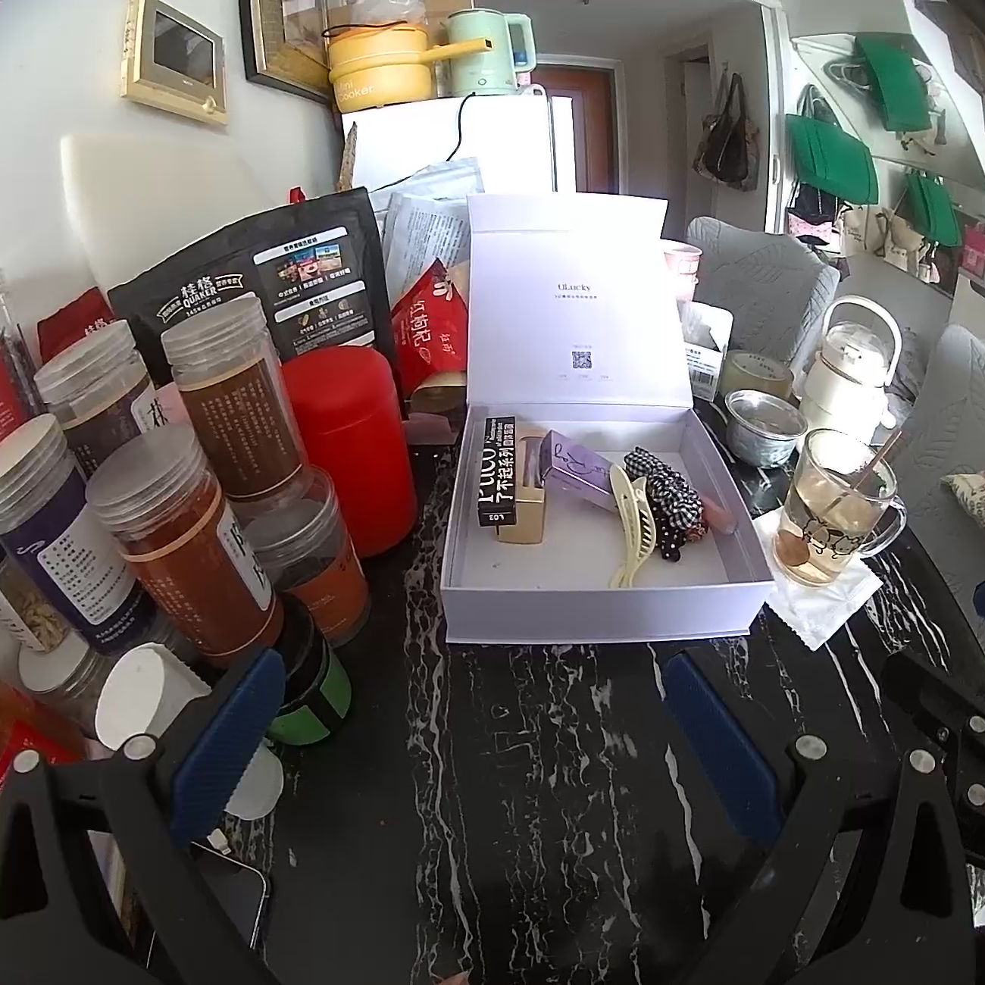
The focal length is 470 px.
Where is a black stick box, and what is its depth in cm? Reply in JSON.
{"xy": [494, 473], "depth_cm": 34.1}
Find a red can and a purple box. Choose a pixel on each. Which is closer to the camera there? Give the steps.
Red can: at (351, 448), depth ≈ 30.7 cm
Purple box: at (579, 470), depth ≈ 36.5 cm
Comparison: 30.7 < 36.5
Closer: red can
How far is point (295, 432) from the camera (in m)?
0.25
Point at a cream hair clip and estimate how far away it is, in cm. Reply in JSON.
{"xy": [632, 526], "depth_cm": 34.4}
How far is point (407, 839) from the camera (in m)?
0.22
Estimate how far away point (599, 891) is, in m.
0.18
